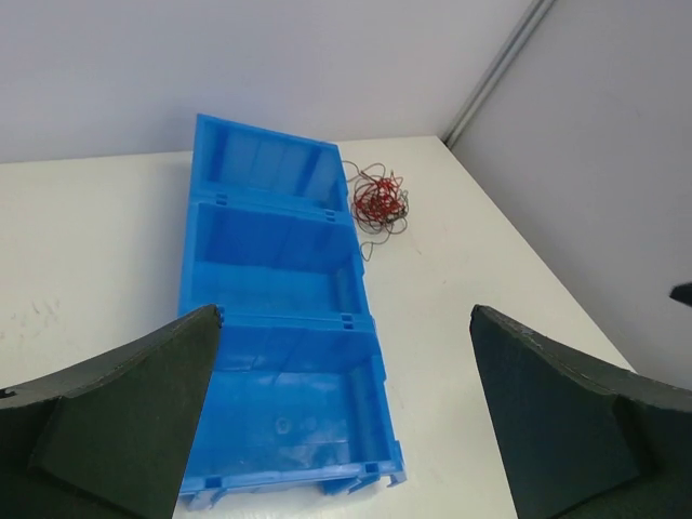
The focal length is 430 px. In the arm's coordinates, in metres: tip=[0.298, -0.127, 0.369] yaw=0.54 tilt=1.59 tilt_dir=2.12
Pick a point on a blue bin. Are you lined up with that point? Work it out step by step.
Blue bin: at (296, 413)
Spot straight below the gripper: (224, 481)
Offset right in the image: about 0.080 m
Offset up in the image: about 0.102 m
Image right, in the arm's axes = (cos(yaw), sin(yaw)) = (cos(0.54), sin(0.54)) = (0.858, 0.514)
Image up, in the arm's axes = (-sin(yaw), cos(yaw)) = (-0.514, 0.858)
Move = offset right * image right + offset up * image up = 0.080 * (0.858, 0.514) + 0.102 * (-0.514, 0.858) = (0.016, 0.129) m
New position = tip + move = (0.298, -0.127) + (0.016, 0.129) = (0.314, 0.002) m
Distance to move = sqrt(0.016^2 + 0.129^2) = 0.130 m
Lined up (within 0.02 m)? 0.130 >= 0.02, so no
